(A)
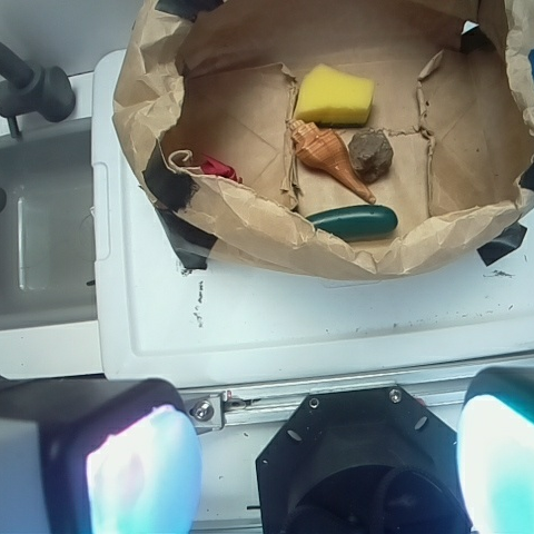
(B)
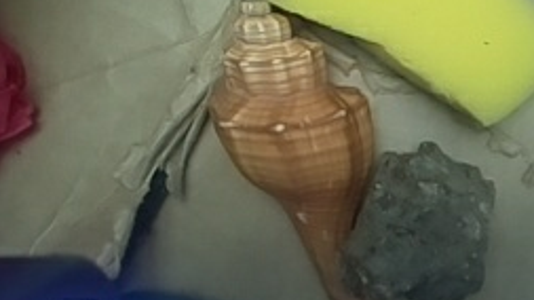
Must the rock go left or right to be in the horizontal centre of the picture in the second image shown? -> Left.
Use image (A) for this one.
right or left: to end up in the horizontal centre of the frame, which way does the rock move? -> Left.
